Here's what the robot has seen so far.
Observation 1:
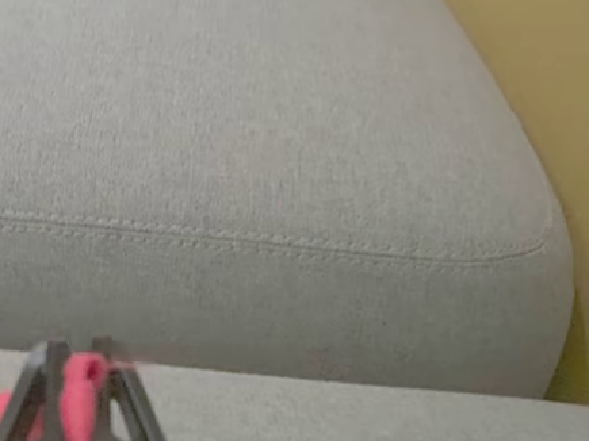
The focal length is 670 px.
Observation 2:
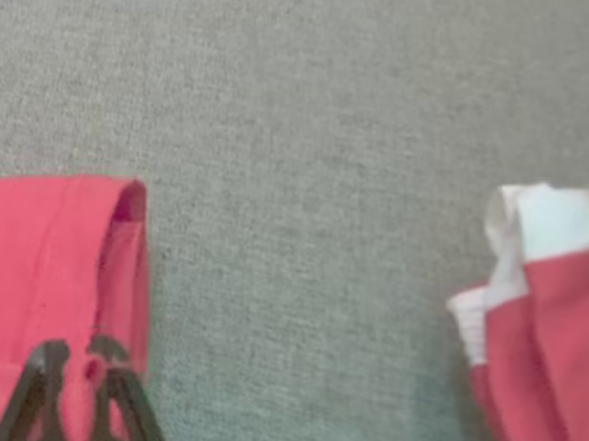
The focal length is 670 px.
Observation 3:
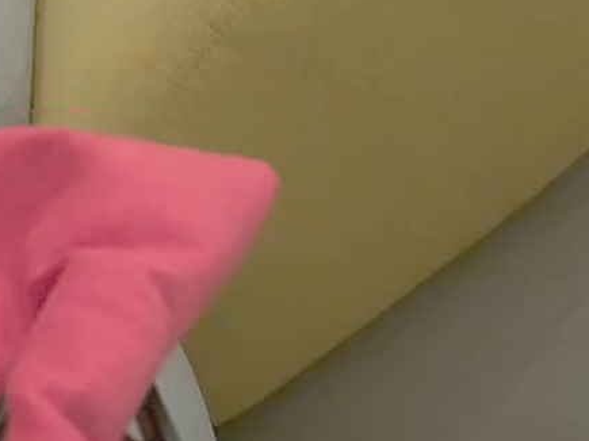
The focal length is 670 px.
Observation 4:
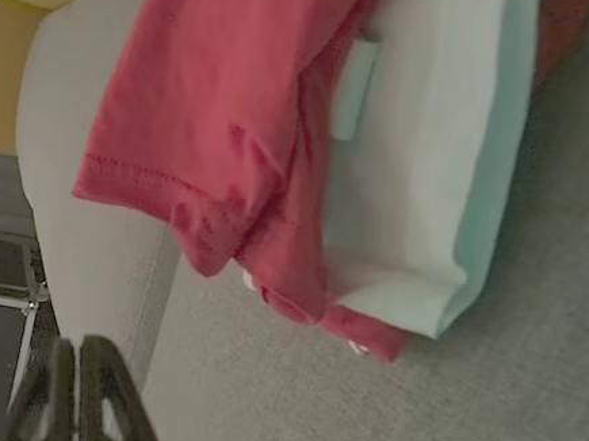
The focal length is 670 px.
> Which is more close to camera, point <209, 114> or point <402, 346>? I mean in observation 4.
Point <402, 346>.
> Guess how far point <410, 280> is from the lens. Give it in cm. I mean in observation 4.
18.2 centimetres.
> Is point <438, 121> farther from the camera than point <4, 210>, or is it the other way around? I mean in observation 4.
Point <4, 210>.
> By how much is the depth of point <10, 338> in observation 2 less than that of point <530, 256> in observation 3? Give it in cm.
45.1 centimetres.
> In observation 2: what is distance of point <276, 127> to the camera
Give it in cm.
20.2 centimetres.
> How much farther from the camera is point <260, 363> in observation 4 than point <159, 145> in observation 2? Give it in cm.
8.2 centimetres.
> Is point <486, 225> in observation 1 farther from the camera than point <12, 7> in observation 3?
No.
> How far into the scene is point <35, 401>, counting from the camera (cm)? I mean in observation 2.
7.9 centimetres.
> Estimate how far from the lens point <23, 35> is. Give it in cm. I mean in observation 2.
19.9 centimetres.
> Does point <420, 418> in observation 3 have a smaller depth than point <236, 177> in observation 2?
No.
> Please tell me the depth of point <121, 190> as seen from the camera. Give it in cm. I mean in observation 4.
24.1 centimetres.
